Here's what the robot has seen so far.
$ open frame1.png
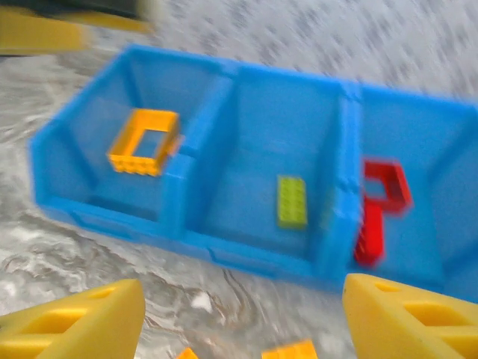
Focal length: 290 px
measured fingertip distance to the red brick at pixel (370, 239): 260mm
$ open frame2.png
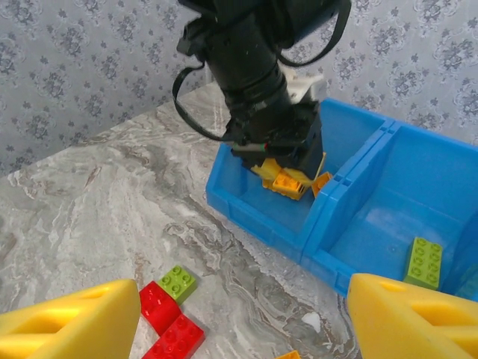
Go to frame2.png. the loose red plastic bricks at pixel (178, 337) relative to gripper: Left: 62mm, down: 190mm, forward: 123mm
